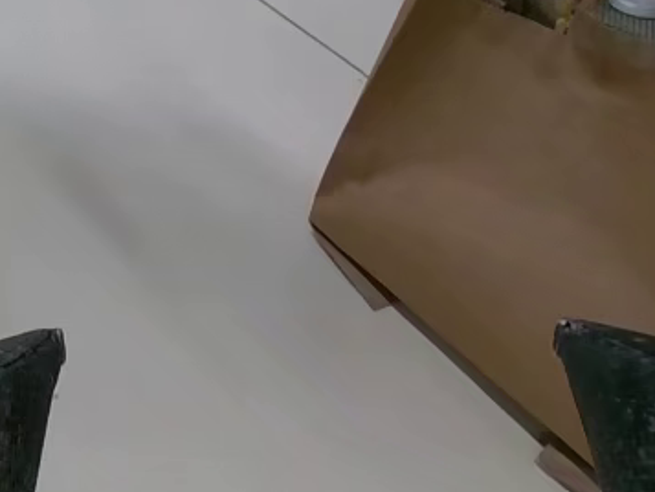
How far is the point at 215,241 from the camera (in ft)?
1.16

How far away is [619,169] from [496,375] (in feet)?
0.29

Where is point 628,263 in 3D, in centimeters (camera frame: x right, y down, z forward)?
(10.3, 0.7, 26.4)

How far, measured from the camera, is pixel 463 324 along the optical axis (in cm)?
30.7

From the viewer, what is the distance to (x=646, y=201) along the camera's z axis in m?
0.26

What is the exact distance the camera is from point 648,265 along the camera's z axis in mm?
260

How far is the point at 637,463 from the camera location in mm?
87

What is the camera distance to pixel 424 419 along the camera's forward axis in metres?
0.29

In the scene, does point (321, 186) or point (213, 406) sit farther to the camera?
point (321, 186)

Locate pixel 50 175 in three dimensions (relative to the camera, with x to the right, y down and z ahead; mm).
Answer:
(-149, -38, 377)

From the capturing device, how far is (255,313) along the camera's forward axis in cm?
32.0

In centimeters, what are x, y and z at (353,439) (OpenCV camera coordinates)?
(0.9, 7.4, 27.6)

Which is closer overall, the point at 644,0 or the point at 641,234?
the point at 641,234

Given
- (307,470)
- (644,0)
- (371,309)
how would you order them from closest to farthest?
(307,470)
(371,309)
(644,0)

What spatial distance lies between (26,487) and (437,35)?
26.8cm

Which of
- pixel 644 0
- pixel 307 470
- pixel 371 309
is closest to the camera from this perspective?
pixel 307 470

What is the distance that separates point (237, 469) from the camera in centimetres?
25.8

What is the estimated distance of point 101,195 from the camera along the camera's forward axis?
0.37m

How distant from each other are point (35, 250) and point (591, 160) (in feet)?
0.79

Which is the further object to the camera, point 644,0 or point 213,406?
point 644,0

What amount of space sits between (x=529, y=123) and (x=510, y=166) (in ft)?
0.06

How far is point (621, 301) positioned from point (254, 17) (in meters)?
0.38

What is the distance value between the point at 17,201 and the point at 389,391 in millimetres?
211
